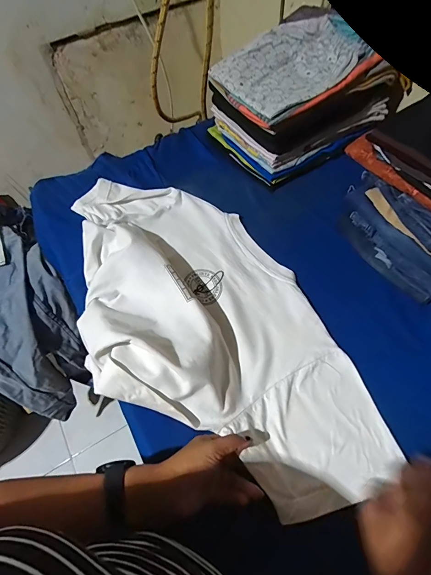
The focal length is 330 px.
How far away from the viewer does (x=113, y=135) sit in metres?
1.336

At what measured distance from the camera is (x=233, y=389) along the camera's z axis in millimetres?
475

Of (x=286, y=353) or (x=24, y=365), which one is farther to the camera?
(x=24, y=365)

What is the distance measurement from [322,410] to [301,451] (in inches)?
2.52

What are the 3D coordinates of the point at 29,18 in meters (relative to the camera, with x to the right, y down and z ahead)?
(-0.492, -0.712, 0.873)

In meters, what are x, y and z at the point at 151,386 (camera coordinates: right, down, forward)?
(-0.083, 0.128, 0.429)

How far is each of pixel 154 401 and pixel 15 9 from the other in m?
1.025

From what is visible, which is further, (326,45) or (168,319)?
(326,45)

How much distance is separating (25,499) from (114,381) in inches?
5.60

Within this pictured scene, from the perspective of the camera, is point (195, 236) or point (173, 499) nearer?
point (173, 499)

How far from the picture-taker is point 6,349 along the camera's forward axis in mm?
827

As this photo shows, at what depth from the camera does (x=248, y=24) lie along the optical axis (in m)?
1.289

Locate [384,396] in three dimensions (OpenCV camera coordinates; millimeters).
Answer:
(288, 187, 564)

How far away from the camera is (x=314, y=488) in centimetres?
41.1

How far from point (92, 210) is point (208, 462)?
539mm

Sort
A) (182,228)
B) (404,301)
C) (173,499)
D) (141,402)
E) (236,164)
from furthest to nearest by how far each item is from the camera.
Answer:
(236,164) > (182,228) > (404,301) > (141,402) > (173,499)

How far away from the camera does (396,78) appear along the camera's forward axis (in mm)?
705

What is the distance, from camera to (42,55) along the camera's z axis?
3.233ft

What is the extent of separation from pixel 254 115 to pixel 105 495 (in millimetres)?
637

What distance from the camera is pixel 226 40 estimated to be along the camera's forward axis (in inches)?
51.48

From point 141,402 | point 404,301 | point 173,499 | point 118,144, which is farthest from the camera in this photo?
point 118,144

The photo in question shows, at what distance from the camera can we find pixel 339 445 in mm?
437

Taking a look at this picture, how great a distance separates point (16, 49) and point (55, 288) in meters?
0.681
